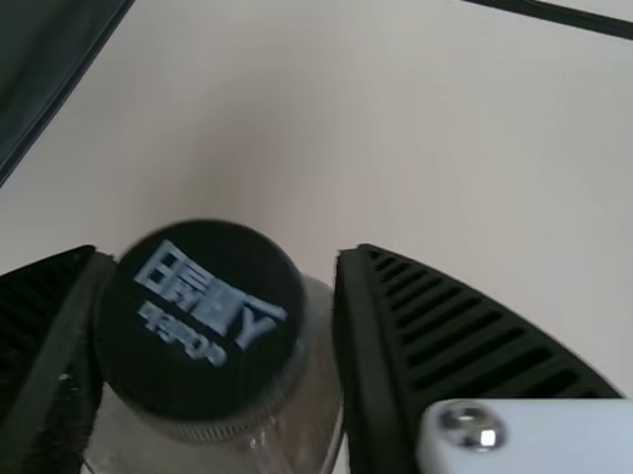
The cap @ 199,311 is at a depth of 101 mm.
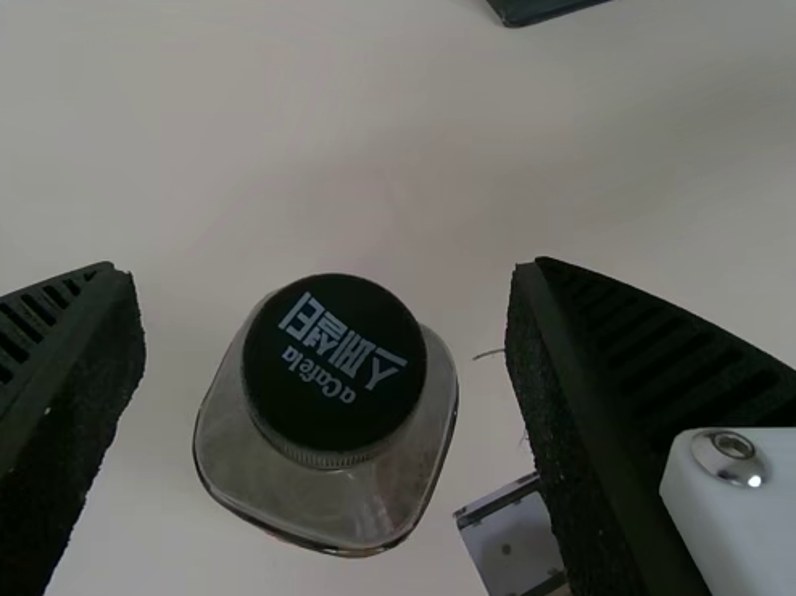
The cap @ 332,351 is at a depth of 131 mm.
